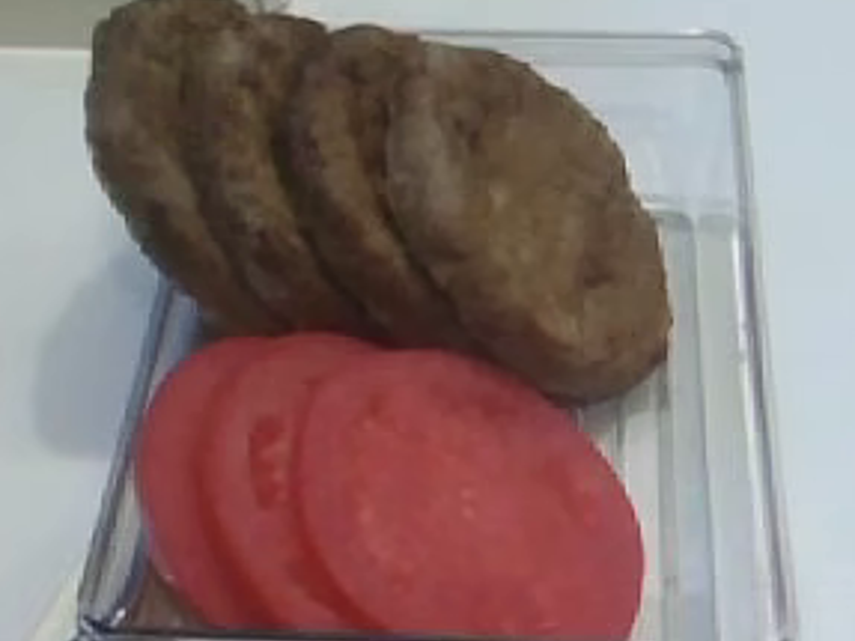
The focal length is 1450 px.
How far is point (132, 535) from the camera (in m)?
0.297
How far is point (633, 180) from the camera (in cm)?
41.0
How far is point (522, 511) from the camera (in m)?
0.313
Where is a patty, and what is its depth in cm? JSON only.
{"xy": [516, 210], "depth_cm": 33.6}
